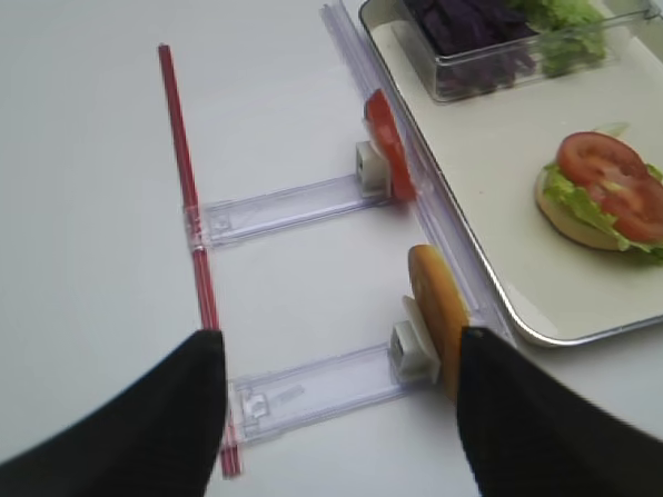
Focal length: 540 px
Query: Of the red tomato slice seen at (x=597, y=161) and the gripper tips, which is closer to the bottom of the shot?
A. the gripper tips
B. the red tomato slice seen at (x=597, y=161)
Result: A. the gripper tips
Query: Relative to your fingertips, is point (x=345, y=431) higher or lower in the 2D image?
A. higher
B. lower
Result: B. lower
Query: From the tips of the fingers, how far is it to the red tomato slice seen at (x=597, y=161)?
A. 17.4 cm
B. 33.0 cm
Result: B. 33.0 cm
